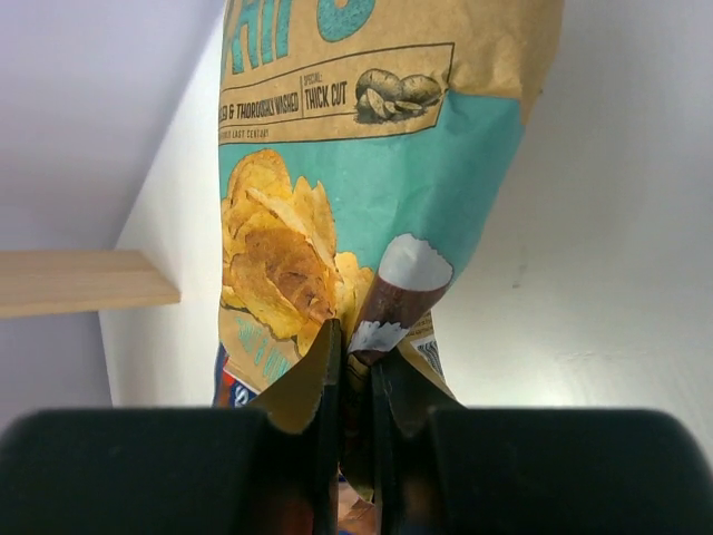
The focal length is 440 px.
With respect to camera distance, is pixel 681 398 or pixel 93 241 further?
pixel 93 241

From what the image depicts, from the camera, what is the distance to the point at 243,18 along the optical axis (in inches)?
6.27

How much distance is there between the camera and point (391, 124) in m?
0.111

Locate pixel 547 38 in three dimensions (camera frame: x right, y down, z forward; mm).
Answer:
(43, -54, 99)

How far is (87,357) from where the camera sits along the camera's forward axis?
0.925 m

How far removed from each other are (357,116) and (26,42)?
1.715 ft

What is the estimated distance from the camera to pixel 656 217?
0.185 m

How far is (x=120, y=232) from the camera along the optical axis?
0.813m

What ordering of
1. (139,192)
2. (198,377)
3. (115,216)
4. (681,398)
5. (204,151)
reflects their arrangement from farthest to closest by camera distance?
(115,216), (139,192), (198,377), (204,151), (681,398)

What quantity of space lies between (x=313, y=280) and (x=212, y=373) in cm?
42.8

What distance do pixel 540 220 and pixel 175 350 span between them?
547 mm

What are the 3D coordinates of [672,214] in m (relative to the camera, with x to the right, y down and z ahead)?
(0.131, -0.024, 0.181)

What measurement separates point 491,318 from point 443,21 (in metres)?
0.176

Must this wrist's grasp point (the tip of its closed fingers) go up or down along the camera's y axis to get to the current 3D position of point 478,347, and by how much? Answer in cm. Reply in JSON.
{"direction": "down", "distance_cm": 2.4}

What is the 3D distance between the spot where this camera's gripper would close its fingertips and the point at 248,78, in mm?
100

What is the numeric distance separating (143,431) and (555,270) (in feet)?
0.715

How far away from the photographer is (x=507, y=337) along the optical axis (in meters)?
0.238

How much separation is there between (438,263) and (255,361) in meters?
0.116

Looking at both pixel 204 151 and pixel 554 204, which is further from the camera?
pixel 204 151

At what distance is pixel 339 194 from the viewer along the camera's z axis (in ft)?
0.417

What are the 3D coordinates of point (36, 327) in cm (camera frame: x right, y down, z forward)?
(-66.9, 11.3, 88.8)

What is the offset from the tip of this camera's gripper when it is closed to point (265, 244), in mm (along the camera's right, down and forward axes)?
(-34, -30, 17)

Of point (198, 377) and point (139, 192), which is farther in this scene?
point (139, 192)

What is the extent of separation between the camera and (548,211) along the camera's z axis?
0.719ft

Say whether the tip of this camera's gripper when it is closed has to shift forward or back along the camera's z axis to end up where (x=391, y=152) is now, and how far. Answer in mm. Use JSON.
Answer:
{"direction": "back", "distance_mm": 38}

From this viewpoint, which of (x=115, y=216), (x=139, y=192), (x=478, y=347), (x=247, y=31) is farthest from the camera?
(x=115, y=216)

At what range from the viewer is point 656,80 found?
0.183 metres
